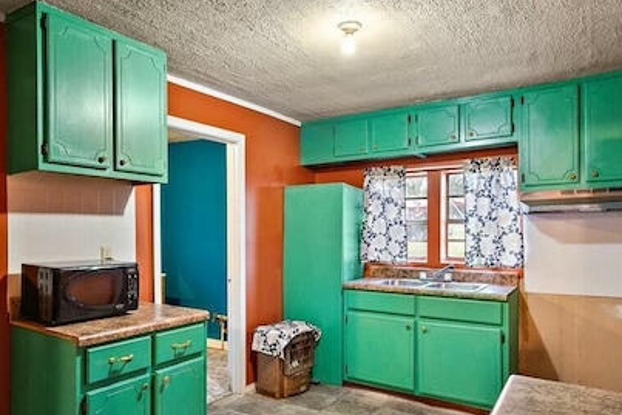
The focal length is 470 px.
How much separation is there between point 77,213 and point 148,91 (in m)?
0.78

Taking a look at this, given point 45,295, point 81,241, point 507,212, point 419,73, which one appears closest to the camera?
point 45,295

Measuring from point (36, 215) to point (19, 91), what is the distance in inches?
24.2

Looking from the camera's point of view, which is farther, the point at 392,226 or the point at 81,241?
the point at 392,226

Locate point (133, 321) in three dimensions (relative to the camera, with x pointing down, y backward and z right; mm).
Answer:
(556, -2200, -864)

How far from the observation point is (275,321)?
4.09 metres

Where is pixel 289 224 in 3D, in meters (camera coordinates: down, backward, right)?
(0.16, -4.18, -0.20)

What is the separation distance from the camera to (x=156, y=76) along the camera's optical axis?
2617 mm

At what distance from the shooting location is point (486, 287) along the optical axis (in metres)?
3.69

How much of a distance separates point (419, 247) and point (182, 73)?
8.17 feet

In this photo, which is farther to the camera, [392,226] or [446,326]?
[392,226]

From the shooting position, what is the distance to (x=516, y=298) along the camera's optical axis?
12.2 feet

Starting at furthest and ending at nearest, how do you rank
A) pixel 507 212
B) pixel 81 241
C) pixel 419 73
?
pixel 507 212 > pixel 419 73 > pixel 81 241

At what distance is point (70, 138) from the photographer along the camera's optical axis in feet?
7.03

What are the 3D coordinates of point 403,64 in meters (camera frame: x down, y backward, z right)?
(-0.89, -3.03, 0.56)

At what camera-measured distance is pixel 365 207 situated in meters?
4.36

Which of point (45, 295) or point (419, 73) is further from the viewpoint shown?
point (419, 73)

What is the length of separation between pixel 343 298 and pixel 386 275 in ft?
1.89

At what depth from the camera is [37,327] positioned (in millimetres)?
2038

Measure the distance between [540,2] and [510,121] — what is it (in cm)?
144

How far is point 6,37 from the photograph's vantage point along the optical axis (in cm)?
222

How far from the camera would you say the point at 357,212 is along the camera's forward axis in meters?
4.26

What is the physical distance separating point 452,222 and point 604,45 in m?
1.76
